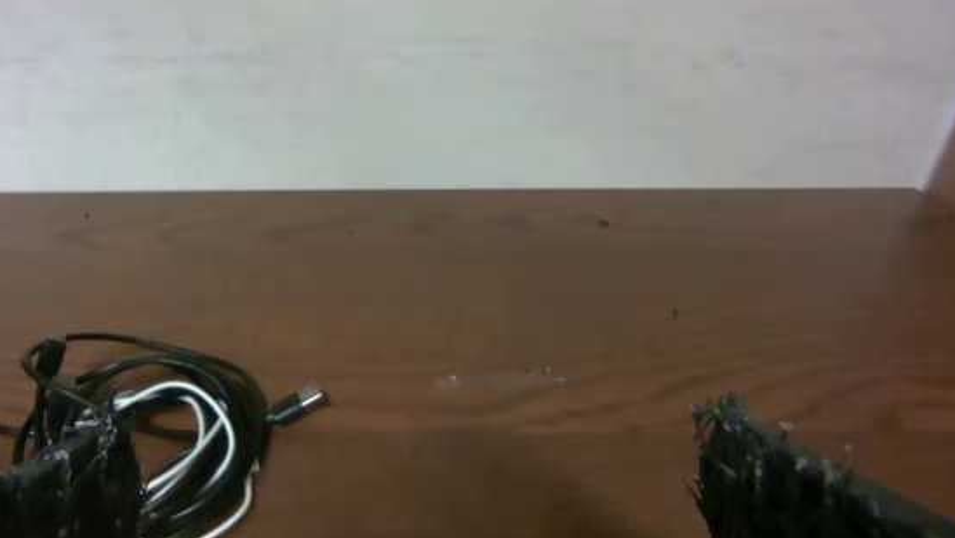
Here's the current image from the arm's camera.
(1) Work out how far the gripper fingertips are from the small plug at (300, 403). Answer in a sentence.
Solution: The small plug at (300, 403) is 0.245 metres away.
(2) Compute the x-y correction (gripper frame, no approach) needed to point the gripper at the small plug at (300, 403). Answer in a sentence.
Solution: The gripper should go 0.064 metres to the left and 0.136 metres down.
